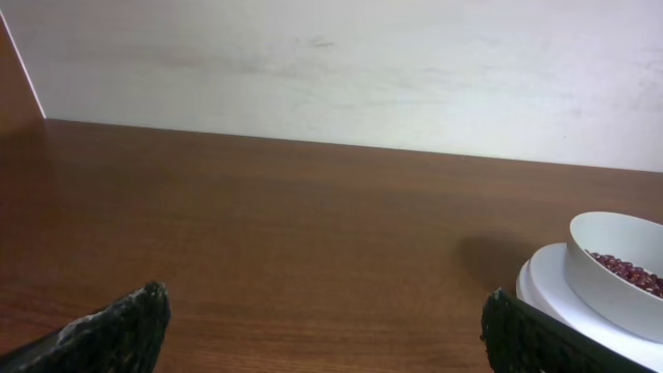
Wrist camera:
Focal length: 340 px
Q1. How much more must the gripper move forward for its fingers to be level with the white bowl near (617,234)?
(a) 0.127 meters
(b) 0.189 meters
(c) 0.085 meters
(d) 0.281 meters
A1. b

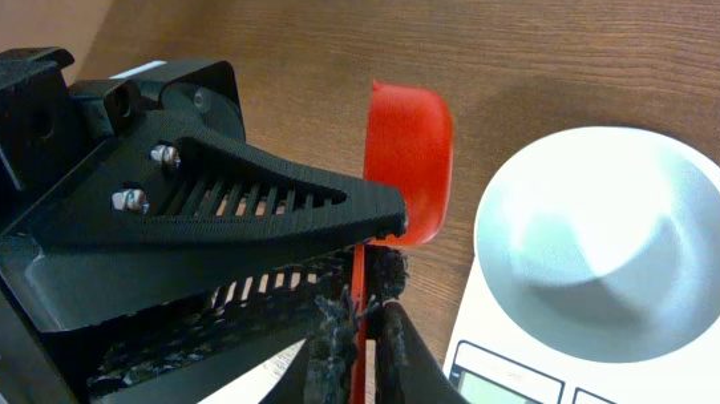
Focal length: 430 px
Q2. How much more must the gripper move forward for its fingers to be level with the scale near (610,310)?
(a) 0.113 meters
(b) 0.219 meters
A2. a

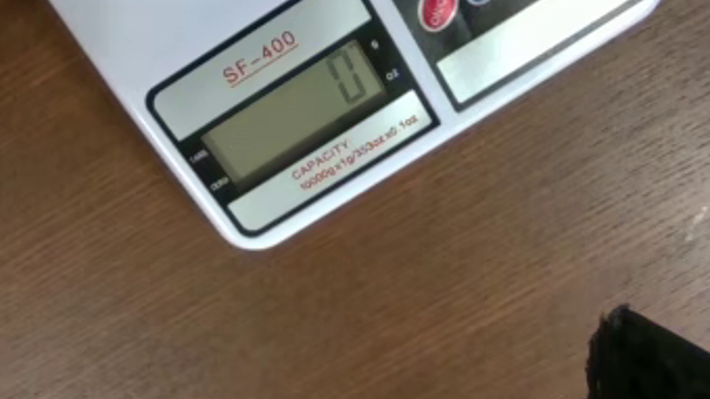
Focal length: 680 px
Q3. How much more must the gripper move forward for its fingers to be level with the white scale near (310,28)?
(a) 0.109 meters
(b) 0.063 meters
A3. a

